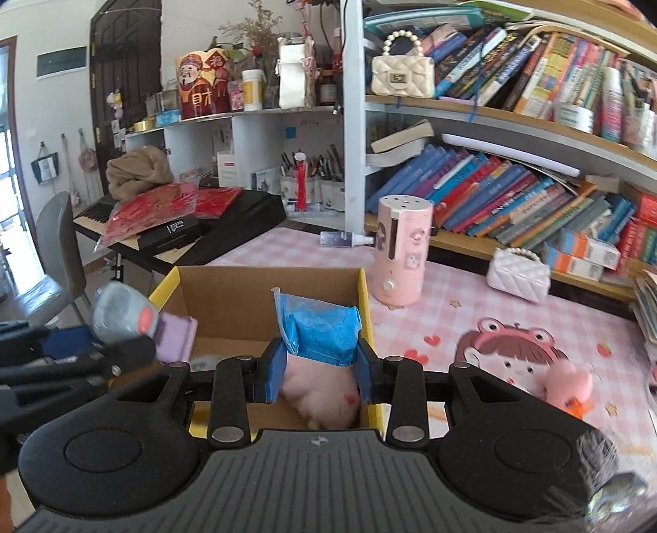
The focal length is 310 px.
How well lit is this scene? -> Brightly and fairly evenly lit
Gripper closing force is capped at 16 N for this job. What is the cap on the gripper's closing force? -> 16 N
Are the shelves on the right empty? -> No, they're full of books.
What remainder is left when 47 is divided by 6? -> 5
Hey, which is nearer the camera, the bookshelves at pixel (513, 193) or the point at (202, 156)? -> The bookshelves at pixel (513, 193).
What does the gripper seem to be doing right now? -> It seems to be moving a blue packet into or out of an open box.
